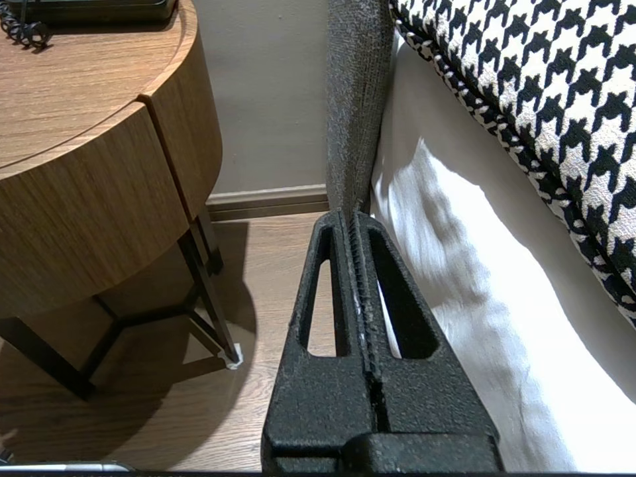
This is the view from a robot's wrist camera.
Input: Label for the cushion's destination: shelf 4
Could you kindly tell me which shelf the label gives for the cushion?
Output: Shelf 4
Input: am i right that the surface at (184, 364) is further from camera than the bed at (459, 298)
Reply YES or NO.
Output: YES.
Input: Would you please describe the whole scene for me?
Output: A black gripper points down towards a wood-look floor in the gap between a rounded wooden side table and what looks like a bed. White fabric and a black and white houndstooth cushion are on the right, with a grey upholstered panel and a plain wall behind.
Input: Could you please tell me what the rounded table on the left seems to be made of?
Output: Wood, with dark metal-looking legs
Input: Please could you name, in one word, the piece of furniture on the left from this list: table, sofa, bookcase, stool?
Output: Table
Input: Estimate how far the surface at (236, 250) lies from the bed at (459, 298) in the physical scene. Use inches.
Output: Going straight from the bed at (459, 298) to the surface at (236, 250) covers 28.6 in.
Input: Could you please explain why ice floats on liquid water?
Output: Ice floats because it is less dense than liquid water.
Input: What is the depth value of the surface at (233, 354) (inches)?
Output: From the lens, the surface at (233, 354) is about 31.0 in away.
